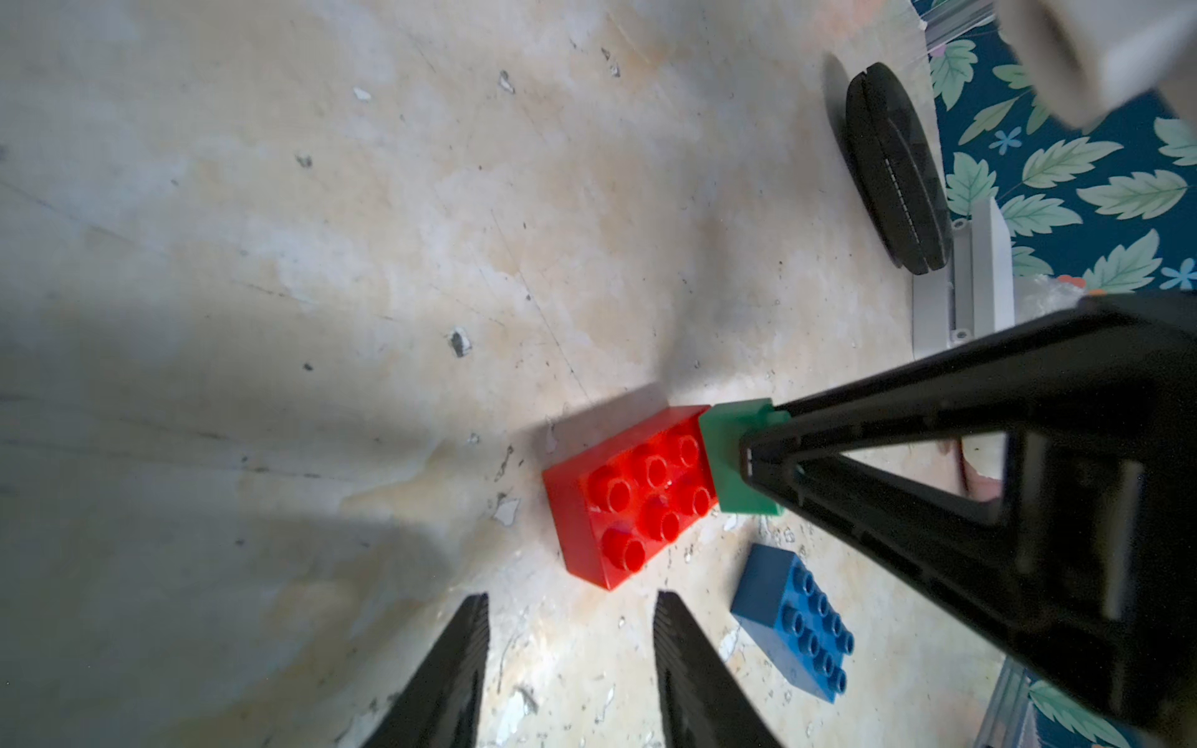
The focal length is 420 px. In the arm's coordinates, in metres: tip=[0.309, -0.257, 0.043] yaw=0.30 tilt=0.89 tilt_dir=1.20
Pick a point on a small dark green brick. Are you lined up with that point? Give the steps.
Small dark green brick: at (731, 454)
Going straight down, the gripper lands at: (515, 583)
Gap right in the image ≈ 0.056 m
Gap up in the image ≈ 0.033 m
Image right, in the arm's axes = (cos(yaw), sin(yaw)) = (cos(0.30), sin(0.30)) = (0.955, 0.296)
Image up, in the arm's axes = (-sin(yaw), cos(yaw)) = (-0.296, 0.955)
Move = gap right × image right + gap up × image up = 0.056 × (0.955, 0.296) + 0.033 × (-0.296, 0.955) = (0.044, 0.048) m
New position = tip + move = (0.309, -0.257) + (0.044, 0.048) = (0.353, -0.209) m
Distance to move = √(0.044² + 0.048²) = 0.065 m
Lined up (within 0.02 m)? 0.065 ≥ 0.02, so no
